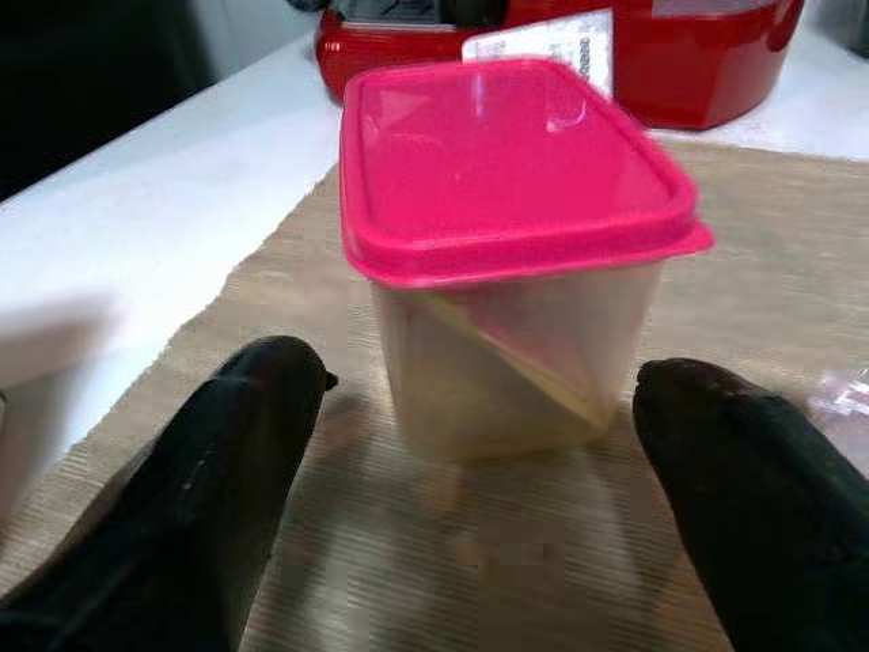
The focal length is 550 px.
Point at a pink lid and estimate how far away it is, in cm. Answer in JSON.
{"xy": [490, 170], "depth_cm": 10.2}
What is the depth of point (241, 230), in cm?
21.2
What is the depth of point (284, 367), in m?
0.086
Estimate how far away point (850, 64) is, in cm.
29.8
